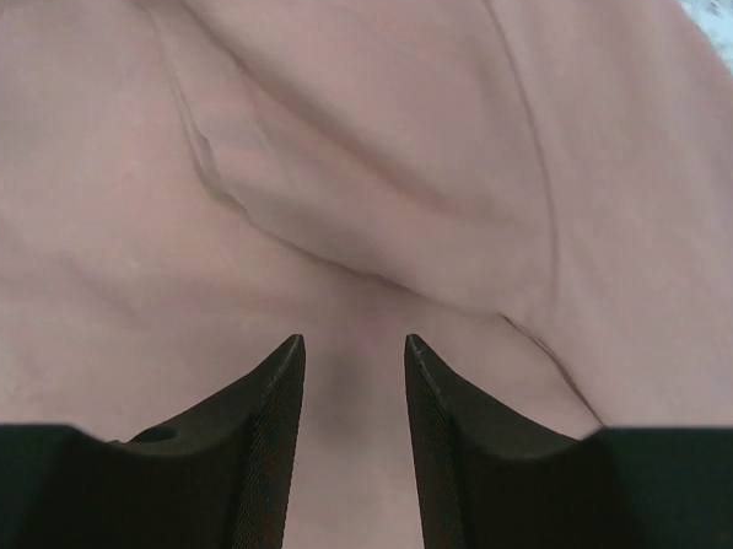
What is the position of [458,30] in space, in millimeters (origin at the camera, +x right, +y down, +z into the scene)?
(38, -100, 199)

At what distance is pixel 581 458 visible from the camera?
38 millimetres

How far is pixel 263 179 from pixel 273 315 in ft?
0.18

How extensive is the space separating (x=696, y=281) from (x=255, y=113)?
0.626ft

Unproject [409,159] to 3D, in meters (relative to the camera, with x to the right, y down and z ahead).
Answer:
(0.017, -0.047, 0.197)

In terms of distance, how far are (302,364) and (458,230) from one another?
0.285ft

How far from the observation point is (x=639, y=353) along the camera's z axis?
0.626ft

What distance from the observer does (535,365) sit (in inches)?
7.46

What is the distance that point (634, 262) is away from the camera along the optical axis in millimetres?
193

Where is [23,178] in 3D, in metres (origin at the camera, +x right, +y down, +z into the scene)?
(-0.146, -0.041, 0.201)

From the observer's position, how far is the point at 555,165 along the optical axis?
0.642ft

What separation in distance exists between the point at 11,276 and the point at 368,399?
6.28 inches

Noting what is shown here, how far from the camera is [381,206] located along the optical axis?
0.20 meters

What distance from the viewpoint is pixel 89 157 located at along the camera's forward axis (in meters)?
0.20

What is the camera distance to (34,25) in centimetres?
20.3

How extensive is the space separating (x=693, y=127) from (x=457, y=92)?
0.312 ft

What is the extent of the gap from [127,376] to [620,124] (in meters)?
0.23

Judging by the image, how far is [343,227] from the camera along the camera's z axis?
0.644 ft
